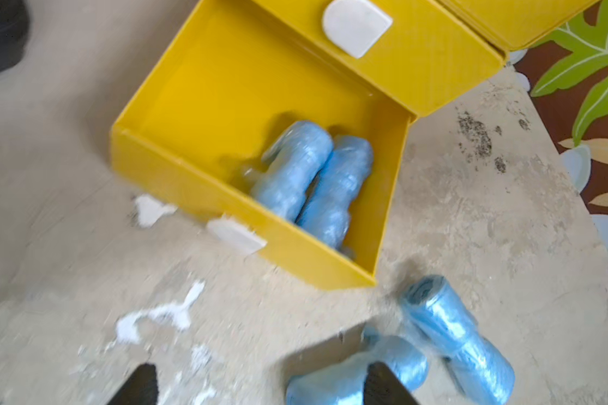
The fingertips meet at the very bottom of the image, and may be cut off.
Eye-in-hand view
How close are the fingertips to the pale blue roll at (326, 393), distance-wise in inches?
I estimate 6.3 in.
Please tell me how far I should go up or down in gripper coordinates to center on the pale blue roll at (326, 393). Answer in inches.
Move the gripper 5.1 in down.
